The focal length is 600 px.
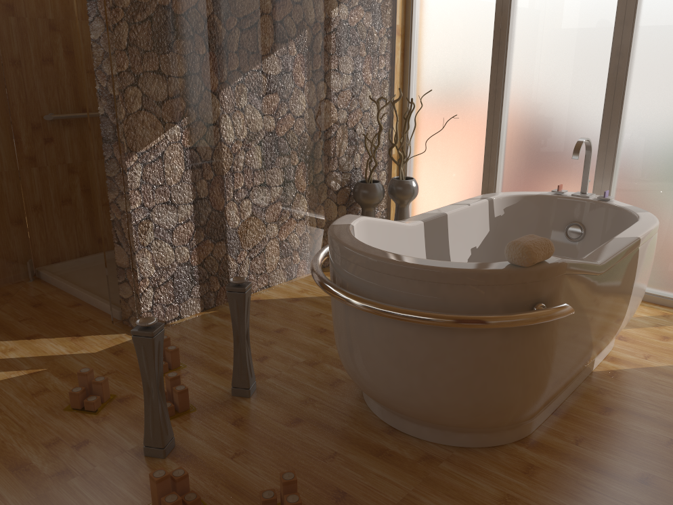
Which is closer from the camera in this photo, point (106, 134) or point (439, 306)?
point (439, 306)

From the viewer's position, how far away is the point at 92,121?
106 inches

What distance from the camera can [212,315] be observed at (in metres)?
3.12

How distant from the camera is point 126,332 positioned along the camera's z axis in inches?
115

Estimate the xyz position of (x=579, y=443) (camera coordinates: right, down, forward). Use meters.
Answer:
(0.84, 0.66, 2.08)

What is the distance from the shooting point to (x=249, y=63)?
9.94 feet

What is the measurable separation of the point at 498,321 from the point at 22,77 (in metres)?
3.06

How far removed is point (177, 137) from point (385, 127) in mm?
1622

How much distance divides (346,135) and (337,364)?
1.63 m

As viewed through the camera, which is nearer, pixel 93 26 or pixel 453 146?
pixel 93 26

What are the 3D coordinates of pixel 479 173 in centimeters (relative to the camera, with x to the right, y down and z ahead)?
(92, -51, 387)

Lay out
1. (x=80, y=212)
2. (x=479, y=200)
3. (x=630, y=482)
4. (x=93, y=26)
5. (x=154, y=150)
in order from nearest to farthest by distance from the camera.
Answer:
(x=630, y=482) → (x=93, y=26) → (x=154, y=150) → (x=479, y=200) → (x=80, y=212)

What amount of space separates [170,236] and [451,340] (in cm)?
161

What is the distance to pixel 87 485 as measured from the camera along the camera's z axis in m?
1.87

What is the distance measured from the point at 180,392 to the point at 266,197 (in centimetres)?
137

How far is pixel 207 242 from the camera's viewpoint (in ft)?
10.0

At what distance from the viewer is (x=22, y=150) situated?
3.48 m

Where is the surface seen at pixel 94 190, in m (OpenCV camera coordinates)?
(-1.56, -0.40, 3.86)

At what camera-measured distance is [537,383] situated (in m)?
1.91

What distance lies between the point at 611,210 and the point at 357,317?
5.53 feet

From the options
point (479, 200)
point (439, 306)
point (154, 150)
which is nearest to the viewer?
point (439, 306)

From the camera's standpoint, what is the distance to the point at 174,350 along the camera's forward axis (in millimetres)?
2551
